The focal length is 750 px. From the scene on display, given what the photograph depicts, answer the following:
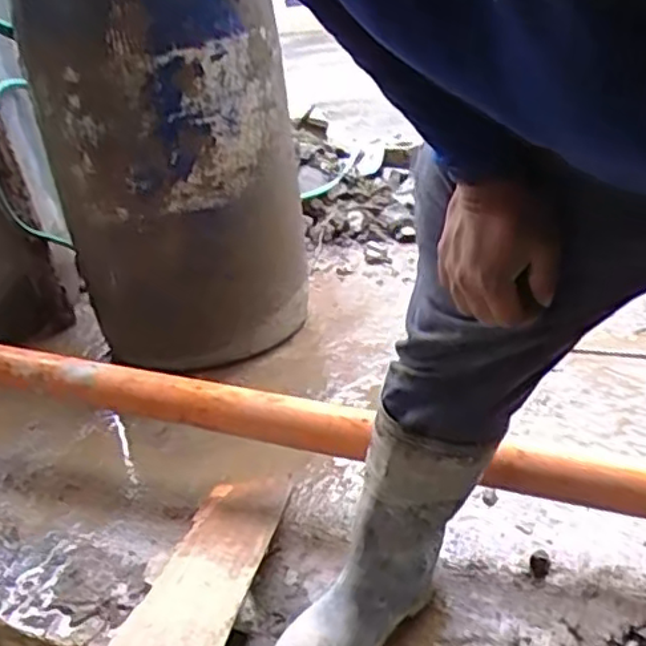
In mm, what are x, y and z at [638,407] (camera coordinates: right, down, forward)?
(589, 158, 1385)

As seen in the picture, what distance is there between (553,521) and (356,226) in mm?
1498

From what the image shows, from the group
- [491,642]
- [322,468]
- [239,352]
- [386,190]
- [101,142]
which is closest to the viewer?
[491,642]

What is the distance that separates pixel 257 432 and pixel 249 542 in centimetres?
21.2

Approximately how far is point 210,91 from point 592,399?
3.253ft

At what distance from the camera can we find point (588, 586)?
1035 millimetres

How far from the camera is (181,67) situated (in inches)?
60.37

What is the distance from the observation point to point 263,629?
41.03 inches

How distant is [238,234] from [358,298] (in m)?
0.53

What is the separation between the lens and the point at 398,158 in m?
2.85

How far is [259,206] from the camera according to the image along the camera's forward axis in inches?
65.78

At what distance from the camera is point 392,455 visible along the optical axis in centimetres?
85.4

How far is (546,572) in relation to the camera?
1.07 meters

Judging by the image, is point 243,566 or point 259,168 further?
point 259,168

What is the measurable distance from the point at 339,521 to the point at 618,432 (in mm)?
538

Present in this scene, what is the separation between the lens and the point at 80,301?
2.27 meters

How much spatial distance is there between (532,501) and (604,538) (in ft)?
0.45

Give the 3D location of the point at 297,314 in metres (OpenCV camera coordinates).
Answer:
(-0.064, -0.021, 1.858)

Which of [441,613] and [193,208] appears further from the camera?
[193,208]

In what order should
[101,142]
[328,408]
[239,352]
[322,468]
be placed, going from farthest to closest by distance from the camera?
[239,352] > [101,142] > [322,468] > [328,408]

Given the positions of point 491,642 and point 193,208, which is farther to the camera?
point 193,208

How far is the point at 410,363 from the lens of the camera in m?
0.82

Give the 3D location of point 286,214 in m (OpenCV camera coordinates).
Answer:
(-0.084, -0.249, 1.732)
